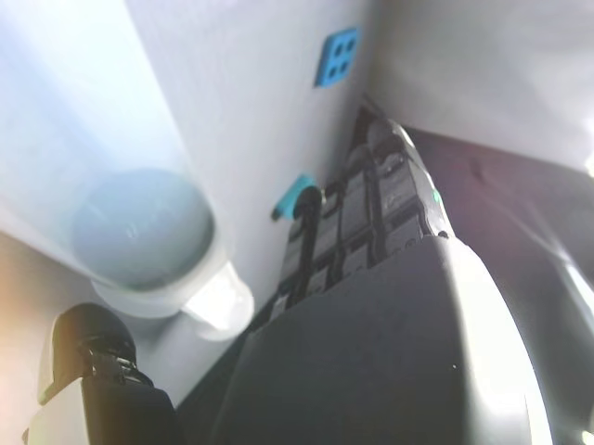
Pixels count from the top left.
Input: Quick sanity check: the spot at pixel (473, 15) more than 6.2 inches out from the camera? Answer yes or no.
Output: Yes
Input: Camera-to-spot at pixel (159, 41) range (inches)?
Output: 5.4
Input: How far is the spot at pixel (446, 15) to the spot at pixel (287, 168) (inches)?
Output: 9.5
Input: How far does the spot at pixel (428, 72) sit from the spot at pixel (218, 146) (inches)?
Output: 11.9
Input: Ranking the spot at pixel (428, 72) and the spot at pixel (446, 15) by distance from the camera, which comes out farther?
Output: spot at pixel (428, 72)
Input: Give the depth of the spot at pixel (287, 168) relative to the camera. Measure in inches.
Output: 13.8
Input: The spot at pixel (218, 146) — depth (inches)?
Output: 8.8
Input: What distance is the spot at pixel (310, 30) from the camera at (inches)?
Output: 9.0
